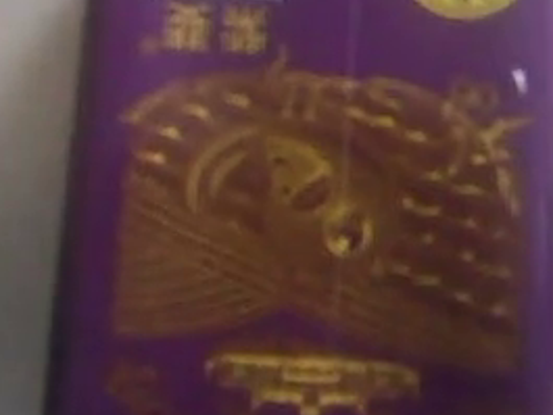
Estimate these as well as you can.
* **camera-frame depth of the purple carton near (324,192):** 3.8in
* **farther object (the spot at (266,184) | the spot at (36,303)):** the spot at (36,303)
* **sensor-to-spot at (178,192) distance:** 3.9in
